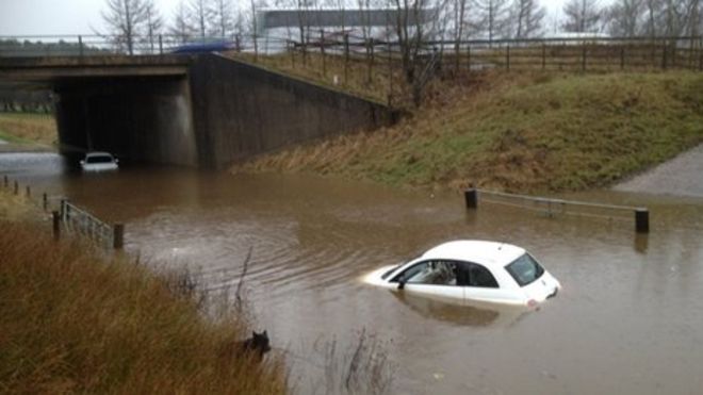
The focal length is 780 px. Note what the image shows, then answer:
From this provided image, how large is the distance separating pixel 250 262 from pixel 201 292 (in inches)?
218

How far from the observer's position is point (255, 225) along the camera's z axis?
24016 mm

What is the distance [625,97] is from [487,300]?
21.8 meters

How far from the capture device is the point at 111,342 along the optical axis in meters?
7.91

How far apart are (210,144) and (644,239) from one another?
86.0 feet

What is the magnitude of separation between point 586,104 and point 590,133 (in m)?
2.34

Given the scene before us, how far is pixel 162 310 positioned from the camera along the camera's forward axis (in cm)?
979

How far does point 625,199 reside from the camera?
25969 millimetres

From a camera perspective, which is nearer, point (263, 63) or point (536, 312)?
point (536, 312)

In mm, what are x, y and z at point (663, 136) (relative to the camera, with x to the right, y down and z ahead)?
(12366, -2410, 30906)

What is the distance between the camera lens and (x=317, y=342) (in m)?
12.7

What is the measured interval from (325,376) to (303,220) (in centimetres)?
1356

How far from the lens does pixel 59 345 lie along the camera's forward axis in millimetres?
7535

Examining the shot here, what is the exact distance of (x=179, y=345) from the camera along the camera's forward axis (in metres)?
8.79

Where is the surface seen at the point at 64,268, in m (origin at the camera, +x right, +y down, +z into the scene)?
(-3.84, 0.95, 10.41)

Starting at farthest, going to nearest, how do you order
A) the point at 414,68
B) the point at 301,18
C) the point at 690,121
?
the point at 301,18 > the point at 414,68 > the point at 690,121

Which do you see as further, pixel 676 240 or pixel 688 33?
pixel 688 33

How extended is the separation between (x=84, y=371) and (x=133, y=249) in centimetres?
1311

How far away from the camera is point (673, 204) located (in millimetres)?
24891

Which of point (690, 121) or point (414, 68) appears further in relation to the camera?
point (414, 68)

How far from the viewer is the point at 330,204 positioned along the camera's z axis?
2761 centimetres

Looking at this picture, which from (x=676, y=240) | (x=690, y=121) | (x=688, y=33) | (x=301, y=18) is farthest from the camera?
(x=688, y=33)

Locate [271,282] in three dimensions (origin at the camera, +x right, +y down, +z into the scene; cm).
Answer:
(-171, 181, 1655)
